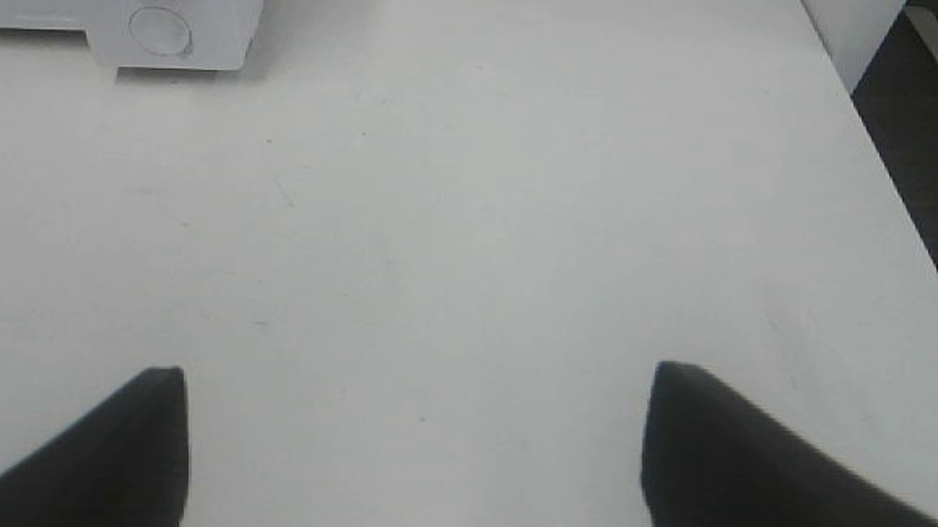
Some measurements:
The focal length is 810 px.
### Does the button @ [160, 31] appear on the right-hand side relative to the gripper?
No

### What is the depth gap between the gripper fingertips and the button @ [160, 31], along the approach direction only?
0.402 meters

